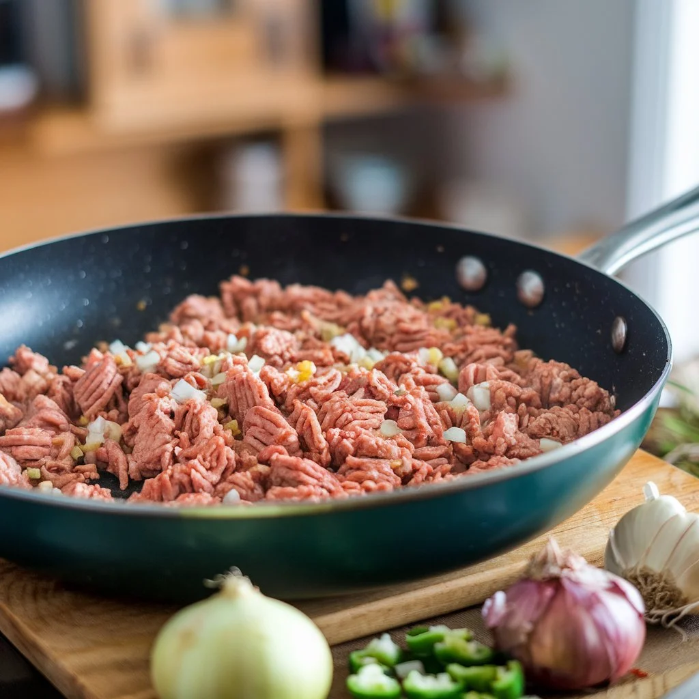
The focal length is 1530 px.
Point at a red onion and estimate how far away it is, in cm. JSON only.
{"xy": [568, 621], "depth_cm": 59.5}
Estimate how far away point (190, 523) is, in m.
0.59
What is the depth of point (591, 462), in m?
0.63
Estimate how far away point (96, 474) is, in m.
0.73
